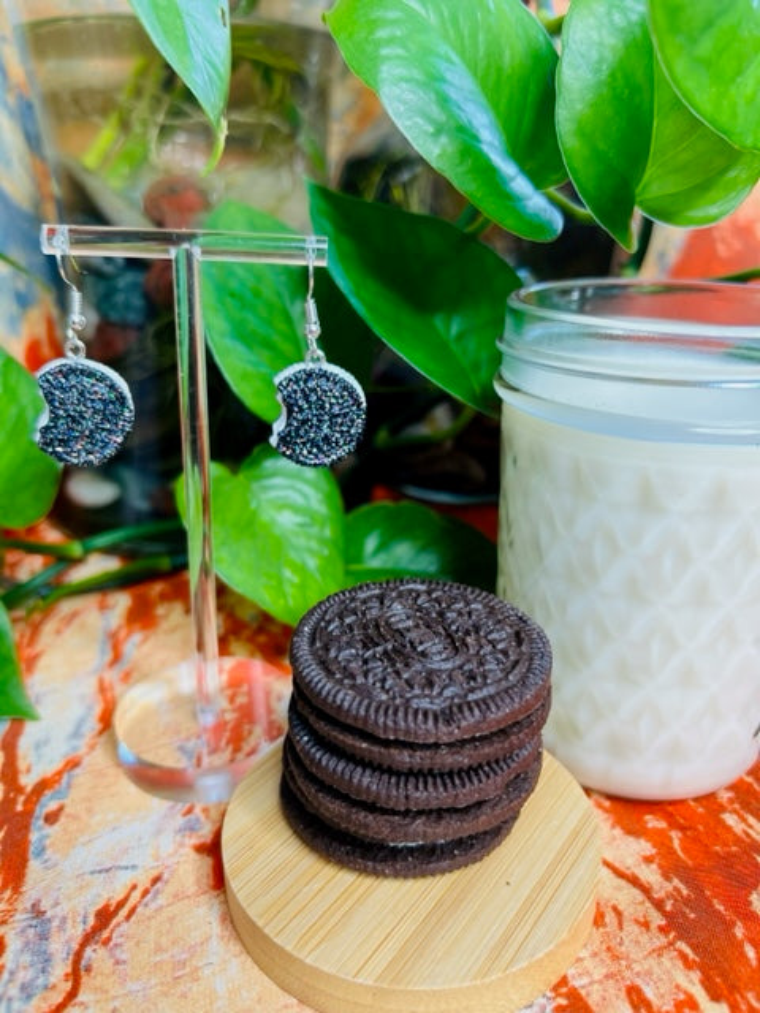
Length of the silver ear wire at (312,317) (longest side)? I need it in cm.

2.1 cm

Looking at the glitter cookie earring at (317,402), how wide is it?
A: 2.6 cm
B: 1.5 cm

B: 1.5 cm

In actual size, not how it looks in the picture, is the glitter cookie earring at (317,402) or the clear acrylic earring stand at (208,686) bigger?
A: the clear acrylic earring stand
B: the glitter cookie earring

A: the clear acrylic earring stand

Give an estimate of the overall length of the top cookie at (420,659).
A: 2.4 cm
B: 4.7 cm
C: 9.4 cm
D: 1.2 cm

B: 4.7 cm

